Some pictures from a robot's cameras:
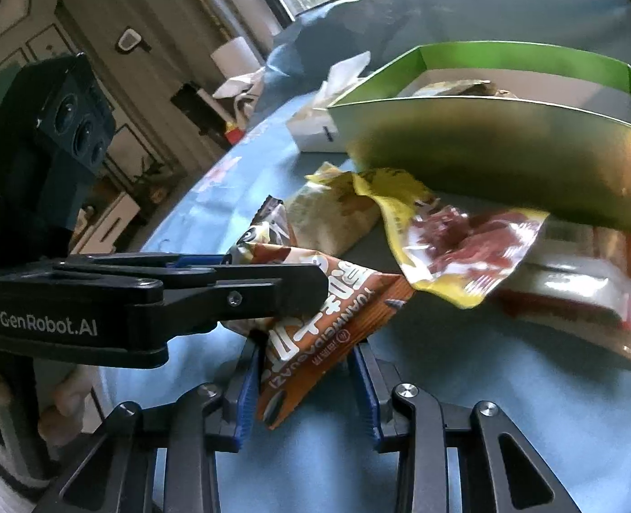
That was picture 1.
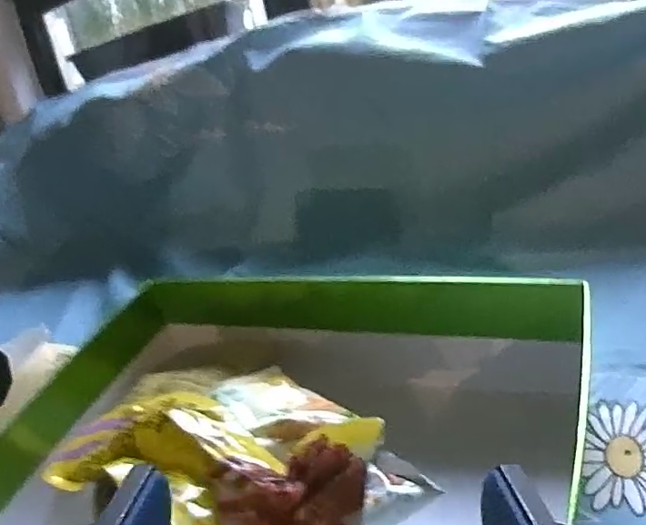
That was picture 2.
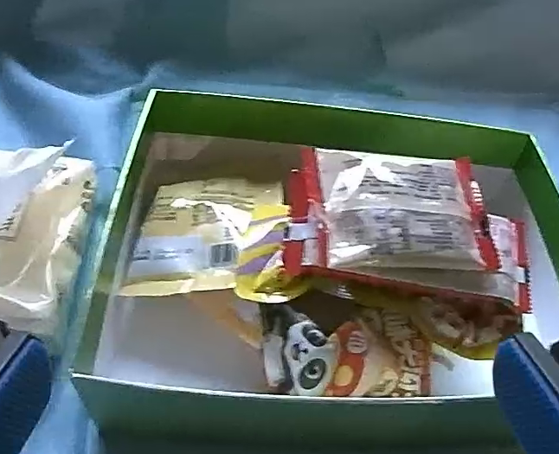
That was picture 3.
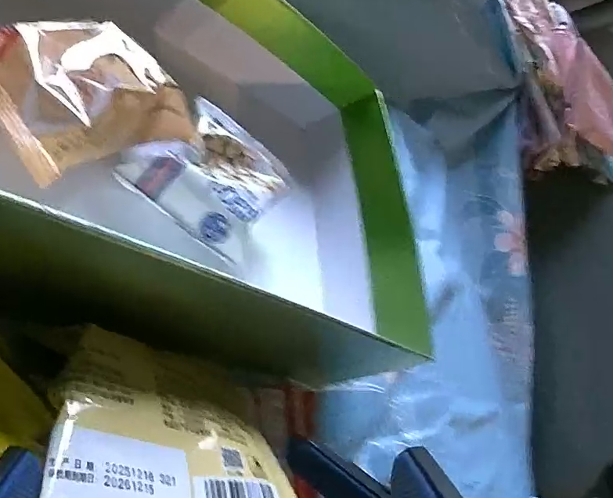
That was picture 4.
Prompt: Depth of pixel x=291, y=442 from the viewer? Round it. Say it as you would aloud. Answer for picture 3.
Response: Twenty-four centimetres.

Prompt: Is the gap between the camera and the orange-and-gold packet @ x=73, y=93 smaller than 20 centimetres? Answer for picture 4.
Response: Yes.

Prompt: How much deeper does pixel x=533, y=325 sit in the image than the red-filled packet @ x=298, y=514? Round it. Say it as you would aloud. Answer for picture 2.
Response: Nine centimetres.

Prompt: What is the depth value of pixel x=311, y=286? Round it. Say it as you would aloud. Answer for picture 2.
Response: Thirty-one centimetres.

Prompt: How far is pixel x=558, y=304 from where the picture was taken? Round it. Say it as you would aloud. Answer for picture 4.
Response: Eighty-three centimetres.

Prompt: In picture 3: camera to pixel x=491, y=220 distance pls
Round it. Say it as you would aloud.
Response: Twenty-eight centimetres.

